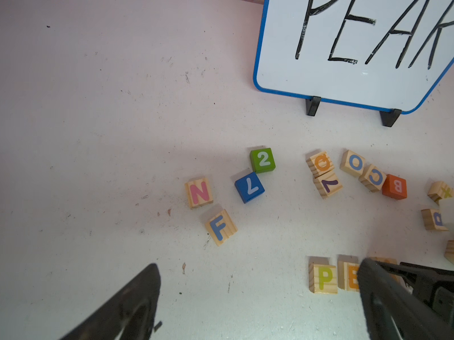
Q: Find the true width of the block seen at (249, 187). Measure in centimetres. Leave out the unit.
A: 3.1
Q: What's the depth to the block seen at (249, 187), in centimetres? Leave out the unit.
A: 24.9
